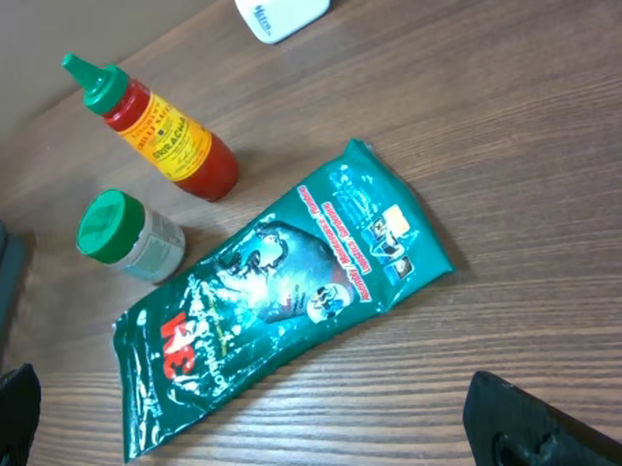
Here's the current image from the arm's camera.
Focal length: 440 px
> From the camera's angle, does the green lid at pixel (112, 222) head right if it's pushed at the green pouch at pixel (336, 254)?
Yes
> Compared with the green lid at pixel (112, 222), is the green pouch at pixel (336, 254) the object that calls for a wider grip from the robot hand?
Yes
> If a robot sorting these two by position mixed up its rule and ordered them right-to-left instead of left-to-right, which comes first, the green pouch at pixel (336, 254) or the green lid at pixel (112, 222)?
The green pouch
